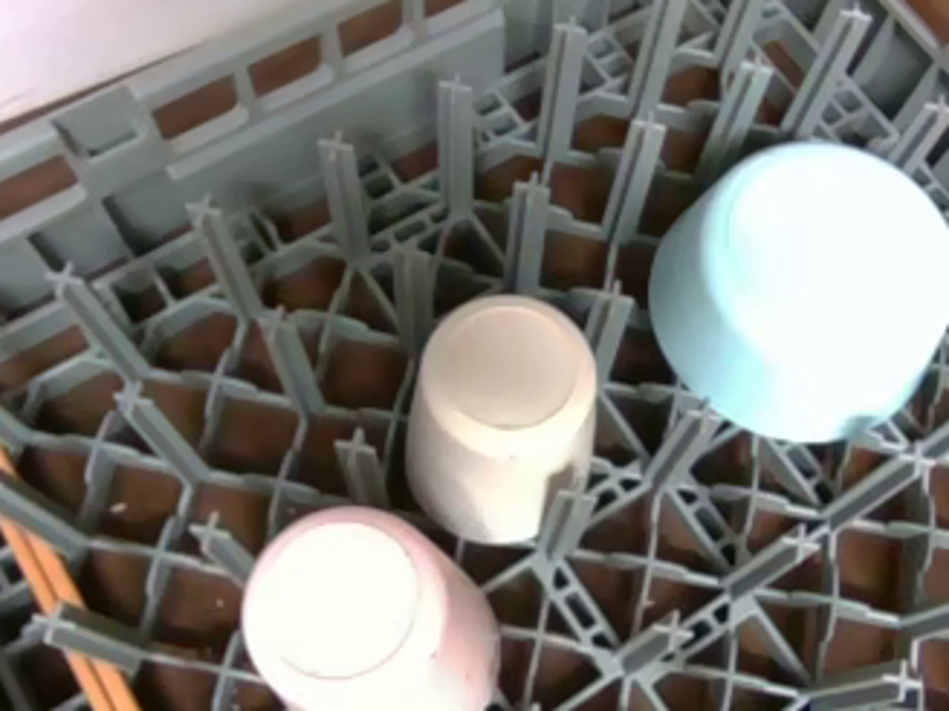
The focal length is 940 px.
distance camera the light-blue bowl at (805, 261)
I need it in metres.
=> 0.337 m, roughly.
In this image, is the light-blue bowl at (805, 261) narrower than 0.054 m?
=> Nope.
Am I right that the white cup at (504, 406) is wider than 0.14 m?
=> Nope.
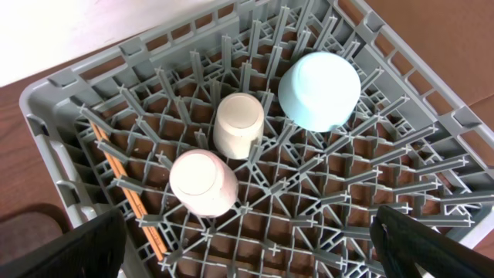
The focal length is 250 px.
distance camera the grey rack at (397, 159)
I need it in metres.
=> 0.390 m, roughly.
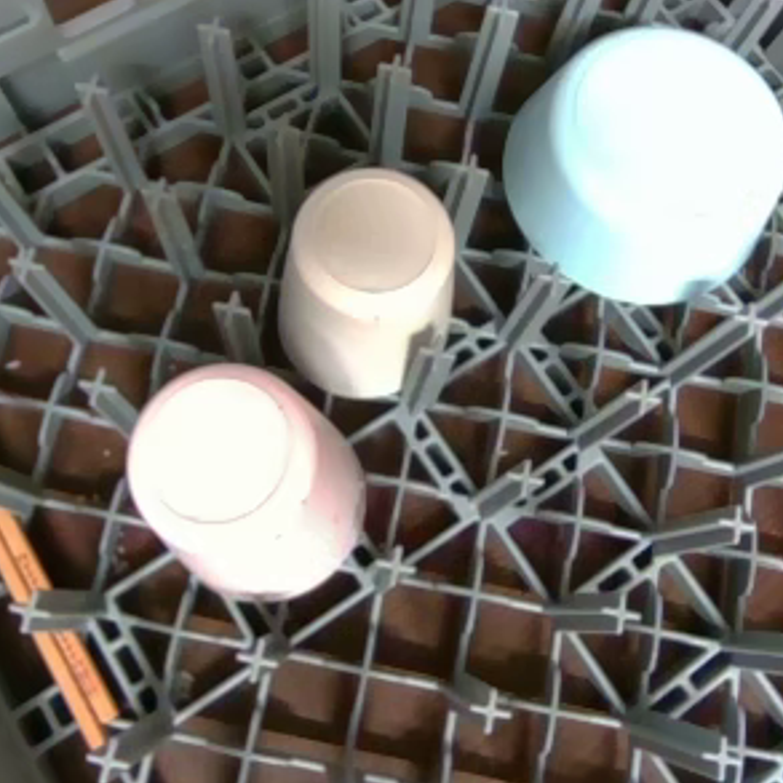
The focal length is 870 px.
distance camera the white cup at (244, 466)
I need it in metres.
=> 0.252 m, roughly.
